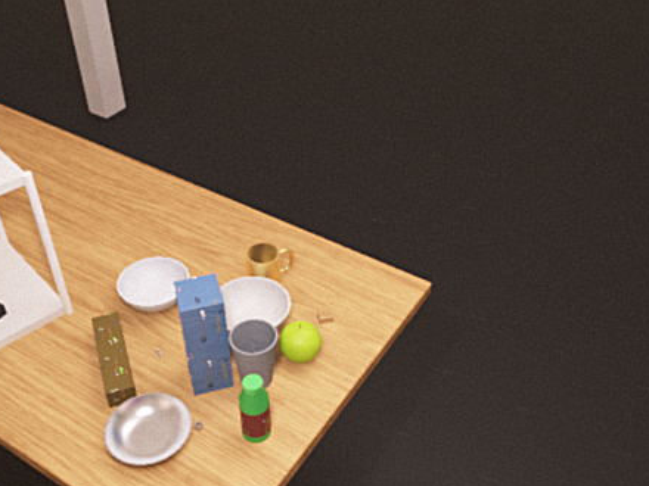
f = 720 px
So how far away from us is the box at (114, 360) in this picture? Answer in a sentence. The box at (114, 360) sits about 127 centimeters away.
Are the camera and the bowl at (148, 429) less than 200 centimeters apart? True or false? true
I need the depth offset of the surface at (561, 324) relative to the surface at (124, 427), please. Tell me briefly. Approximately 124 centimeters.
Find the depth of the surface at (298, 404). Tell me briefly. Looks like 125 centimeters.
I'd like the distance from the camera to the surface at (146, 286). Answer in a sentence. I'd say 146 centimeters.
